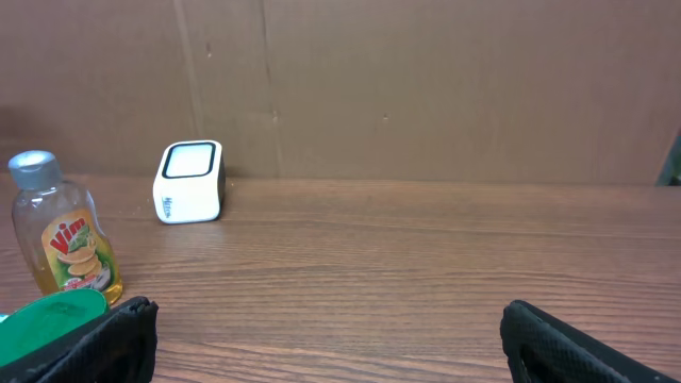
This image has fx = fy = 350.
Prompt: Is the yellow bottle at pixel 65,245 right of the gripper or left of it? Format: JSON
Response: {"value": "left"}

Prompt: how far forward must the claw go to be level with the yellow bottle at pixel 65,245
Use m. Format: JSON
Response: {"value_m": 0.184}

